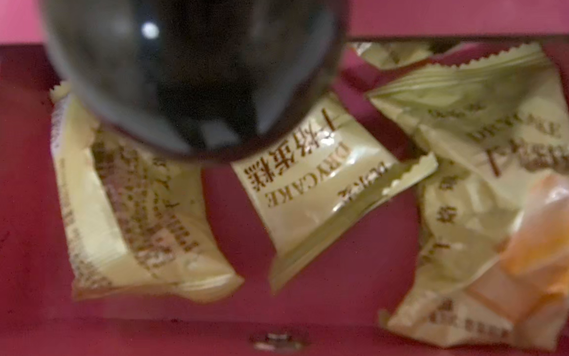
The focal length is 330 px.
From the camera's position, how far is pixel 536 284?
3.08 inches

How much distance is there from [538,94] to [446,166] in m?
0.029

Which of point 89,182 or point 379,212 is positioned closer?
point 89,182

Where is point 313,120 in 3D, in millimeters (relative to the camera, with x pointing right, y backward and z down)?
(8, -91, -15)

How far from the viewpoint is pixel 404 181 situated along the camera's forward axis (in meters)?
0.087

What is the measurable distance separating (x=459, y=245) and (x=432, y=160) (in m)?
0.021

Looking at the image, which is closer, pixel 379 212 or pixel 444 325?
pixel 444 325

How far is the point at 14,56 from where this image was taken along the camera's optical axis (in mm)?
93

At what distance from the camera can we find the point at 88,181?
80mm

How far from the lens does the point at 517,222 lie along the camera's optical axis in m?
0.078

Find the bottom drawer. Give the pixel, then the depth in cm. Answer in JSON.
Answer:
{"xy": [7, 213], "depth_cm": 9.3}

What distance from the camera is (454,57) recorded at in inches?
3.94

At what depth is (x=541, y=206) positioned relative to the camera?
78 millimetres

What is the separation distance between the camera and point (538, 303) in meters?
0.078

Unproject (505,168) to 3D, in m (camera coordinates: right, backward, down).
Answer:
(0.052, -0.080, -0.002)

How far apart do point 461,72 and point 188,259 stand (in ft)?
0.292

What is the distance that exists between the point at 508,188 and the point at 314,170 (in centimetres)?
4.6
